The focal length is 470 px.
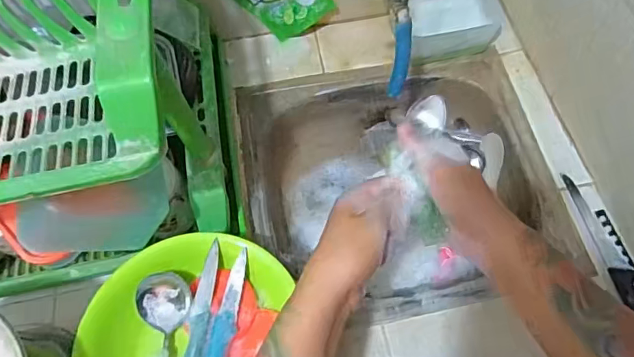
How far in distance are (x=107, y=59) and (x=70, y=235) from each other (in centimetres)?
18.9

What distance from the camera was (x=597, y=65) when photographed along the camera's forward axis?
1.919 feet

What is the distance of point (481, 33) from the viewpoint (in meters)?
0.729

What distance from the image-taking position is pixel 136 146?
39.1 cm

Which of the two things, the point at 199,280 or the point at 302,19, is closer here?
the point at 199,280

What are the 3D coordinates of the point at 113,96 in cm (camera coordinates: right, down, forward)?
(-15.5, -6.4, 37.3)

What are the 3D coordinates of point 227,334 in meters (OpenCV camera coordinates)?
(-0.093, 0.164, 0.530)

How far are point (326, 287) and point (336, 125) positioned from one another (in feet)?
1.480

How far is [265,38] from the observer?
0.799 m

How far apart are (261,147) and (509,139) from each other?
1.250 ft

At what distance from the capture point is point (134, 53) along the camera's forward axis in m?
0.372

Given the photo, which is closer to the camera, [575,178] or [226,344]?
[226,344]

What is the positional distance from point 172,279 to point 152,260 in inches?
1.25

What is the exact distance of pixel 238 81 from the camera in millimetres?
765

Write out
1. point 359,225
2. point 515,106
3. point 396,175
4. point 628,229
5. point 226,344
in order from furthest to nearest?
1. point 515,106
2. point 628,229
3. point 226,344
4. point 396,175
5. point 359,225

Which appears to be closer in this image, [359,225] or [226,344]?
[359,225]

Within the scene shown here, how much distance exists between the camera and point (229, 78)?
0.763 m

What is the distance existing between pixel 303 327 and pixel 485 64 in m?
0.564

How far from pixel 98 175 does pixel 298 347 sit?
205 millimetres

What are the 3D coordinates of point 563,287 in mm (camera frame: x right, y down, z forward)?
(195, 85, 367)

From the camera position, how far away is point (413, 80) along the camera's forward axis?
0.782m

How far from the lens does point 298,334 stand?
14.63 inches

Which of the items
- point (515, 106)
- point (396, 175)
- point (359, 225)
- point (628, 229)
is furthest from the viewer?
point (515, 106)
